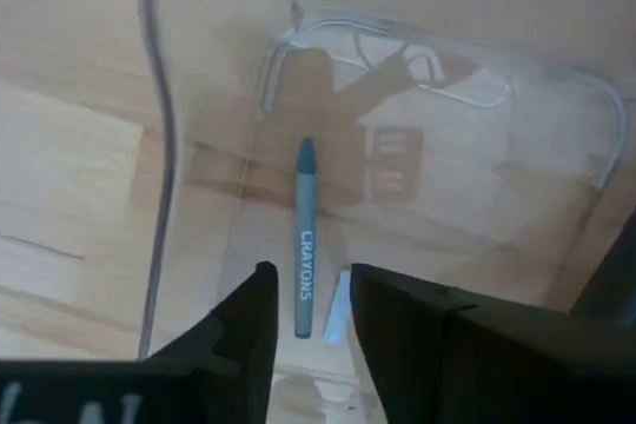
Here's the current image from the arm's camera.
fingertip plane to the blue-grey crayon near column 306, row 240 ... 4.7 cm
